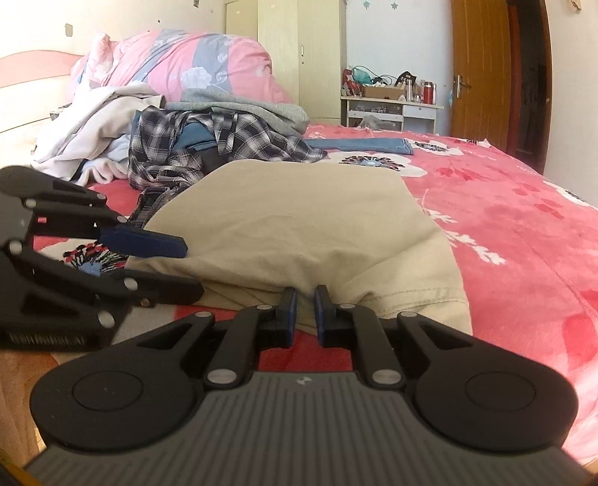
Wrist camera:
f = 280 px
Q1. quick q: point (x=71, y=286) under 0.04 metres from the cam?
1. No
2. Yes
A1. 1.

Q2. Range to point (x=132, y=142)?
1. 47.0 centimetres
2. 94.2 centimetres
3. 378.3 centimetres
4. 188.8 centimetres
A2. 1.

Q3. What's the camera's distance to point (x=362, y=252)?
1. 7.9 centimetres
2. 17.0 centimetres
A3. 2.

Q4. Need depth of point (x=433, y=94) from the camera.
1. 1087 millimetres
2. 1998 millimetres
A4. 2.

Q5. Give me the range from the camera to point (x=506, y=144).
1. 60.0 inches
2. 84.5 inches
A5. 2.

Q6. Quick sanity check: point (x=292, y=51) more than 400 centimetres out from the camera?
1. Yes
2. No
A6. 2.

